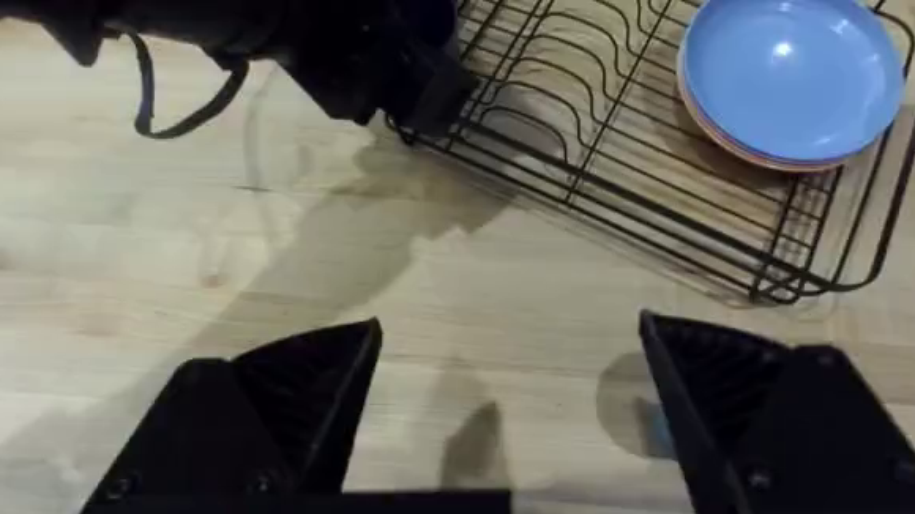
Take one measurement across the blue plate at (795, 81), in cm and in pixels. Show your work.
Actual span: about 17.4 cm
Edge pixels: (687, 81), (903, 81)
Apparent span = 903 - 687 = 216 px
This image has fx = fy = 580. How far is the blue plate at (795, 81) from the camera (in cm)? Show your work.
Depth = focal length * actual span / apparent span = 580 * 17.4 / 216 = 46.7 cm
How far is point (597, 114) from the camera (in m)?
0.51
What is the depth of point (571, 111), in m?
0.52
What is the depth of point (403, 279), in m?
0.46
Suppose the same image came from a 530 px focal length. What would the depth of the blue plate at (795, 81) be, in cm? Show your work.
Depth = focal length * actual span / apparent span = 530 * 17.4 / 216 = 42.7 cm
